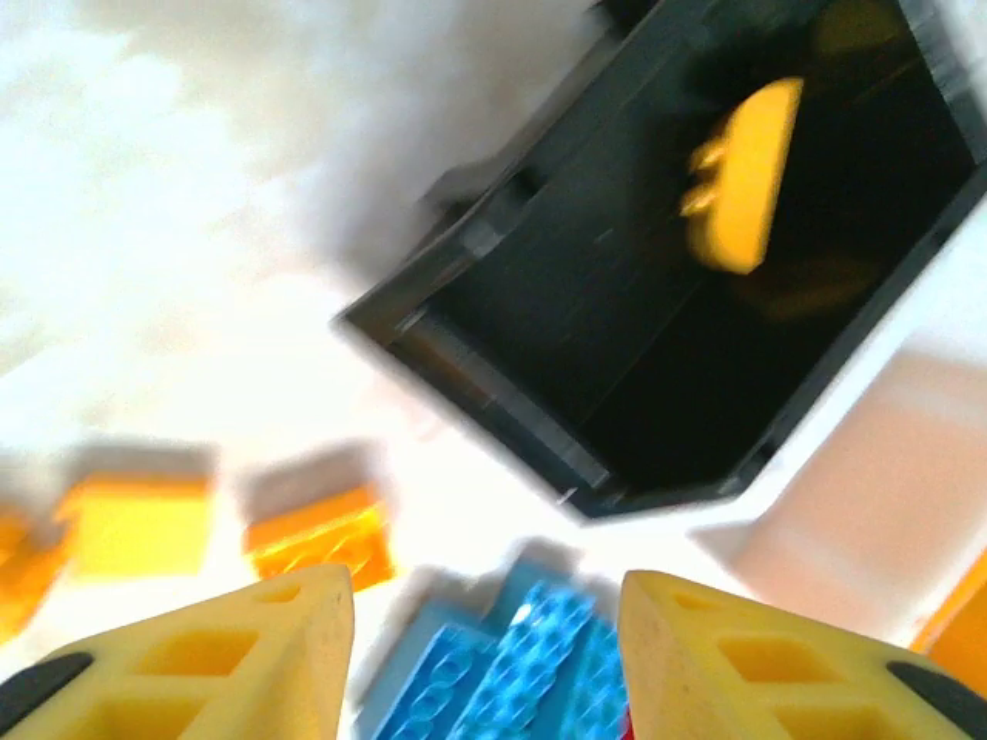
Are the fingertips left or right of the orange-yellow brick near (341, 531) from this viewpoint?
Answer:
Right.
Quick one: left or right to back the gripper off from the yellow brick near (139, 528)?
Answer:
Right.
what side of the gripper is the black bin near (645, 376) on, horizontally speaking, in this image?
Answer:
Right.
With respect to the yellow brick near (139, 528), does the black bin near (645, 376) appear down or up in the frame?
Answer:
Up.
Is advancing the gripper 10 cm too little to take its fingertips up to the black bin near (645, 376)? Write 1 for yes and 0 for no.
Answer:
1
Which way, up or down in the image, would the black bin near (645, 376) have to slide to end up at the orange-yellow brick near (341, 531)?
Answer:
Down.
